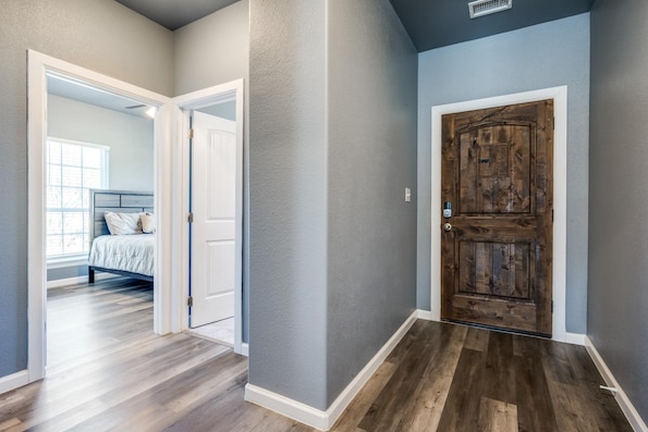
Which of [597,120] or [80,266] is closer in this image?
[597,120]

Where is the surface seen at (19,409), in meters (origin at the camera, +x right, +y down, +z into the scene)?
(-1.62, 1.03, 1.74)

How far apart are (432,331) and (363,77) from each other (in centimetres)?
220

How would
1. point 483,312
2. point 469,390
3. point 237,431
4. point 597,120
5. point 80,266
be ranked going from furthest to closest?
point 80,266 → point 483,312 → point 597,120 → point 469,390 → point 237,431

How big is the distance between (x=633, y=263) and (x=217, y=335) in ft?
9.41

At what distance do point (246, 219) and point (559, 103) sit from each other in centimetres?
268

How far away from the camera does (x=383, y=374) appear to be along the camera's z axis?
82.0 inches

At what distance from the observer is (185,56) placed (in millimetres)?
2809

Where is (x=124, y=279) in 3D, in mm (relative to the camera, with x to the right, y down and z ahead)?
(-3085, 978, 5021)

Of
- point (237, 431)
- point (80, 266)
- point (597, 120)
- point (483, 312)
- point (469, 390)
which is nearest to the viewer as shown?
point (237, 431)

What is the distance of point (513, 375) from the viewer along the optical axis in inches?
80.4

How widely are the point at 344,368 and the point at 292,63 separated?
1656mm

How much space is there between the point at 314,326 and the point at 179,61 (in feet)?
8.56

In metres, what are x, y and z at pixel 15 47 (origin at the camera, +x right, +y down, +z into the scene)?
(-1.85, -1.01, 1.95)

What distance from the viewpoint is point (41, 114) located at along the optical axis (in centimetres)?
207

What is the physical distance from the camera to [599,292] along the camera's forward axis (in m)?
2.17

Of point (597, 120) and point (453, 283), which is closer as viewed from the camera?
point (597, 120)

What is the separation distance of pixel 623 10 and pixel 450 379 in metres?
2.40

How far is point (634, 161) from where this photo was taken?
160cm

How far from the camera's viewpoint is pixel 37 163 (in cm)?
205

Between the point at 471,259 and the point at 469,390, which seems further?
the point at 471,259

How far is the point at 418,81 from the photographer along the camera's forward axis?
10.3 feet

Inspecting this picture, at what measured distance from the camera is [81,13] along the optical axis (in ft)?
7.43
